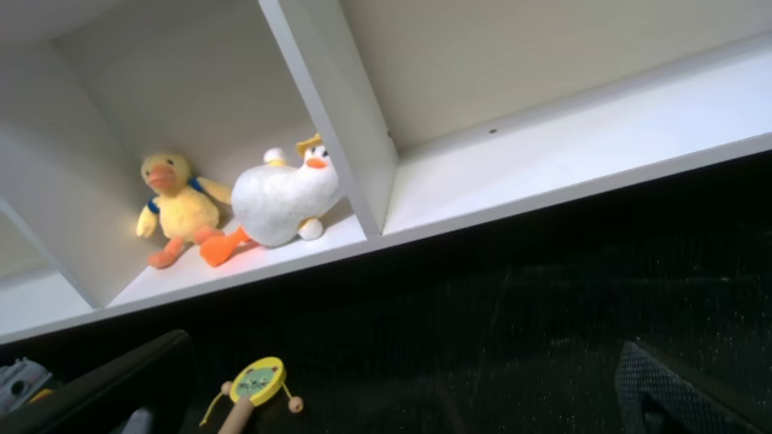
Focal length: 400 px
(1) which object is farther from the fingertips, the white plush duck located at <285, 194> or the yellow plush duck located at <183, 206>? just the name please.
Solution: the yellow plush duck
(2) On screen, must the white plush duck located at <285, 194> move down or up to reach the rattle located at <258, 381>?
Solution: down
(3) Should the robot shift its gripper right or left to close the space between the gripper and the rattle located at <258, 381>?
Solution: left
